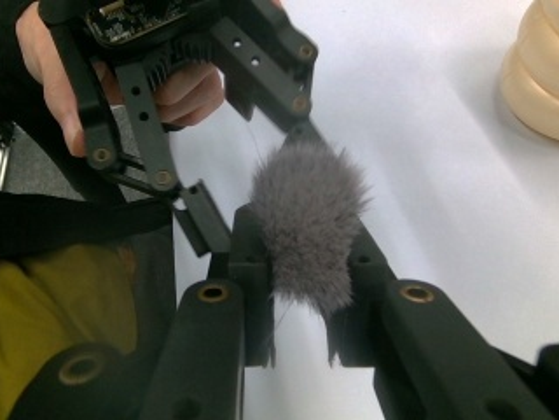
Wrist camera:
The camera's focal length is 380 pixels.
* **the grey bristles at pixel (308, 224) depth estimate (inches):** 3
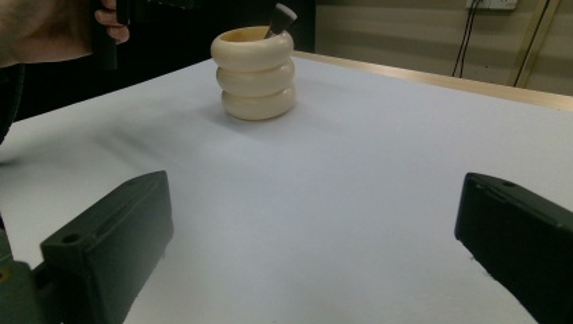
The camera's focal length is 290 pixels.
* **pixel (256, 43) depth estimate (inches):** 13
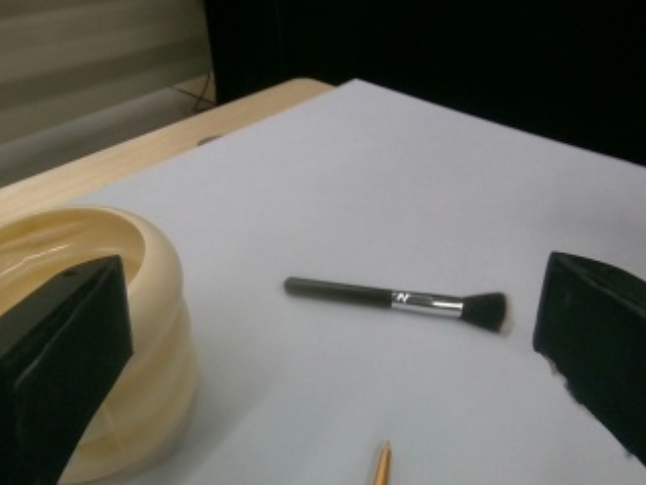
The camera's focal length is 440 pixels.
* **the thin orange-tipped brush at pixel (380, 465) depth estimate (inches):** 8
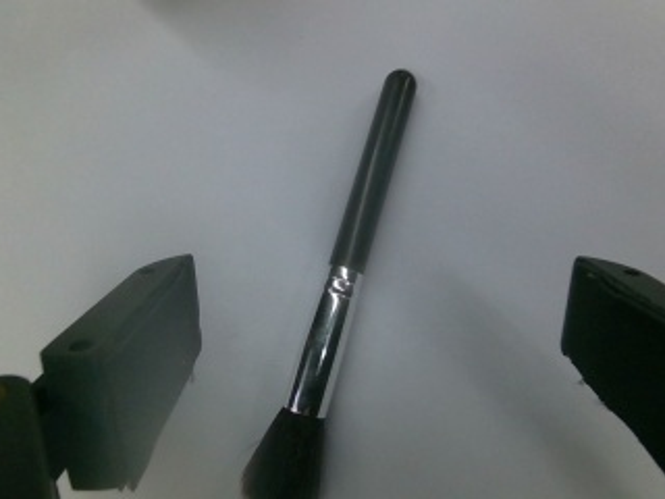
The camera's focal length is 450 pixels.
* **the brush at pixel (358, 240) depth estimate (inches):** 6
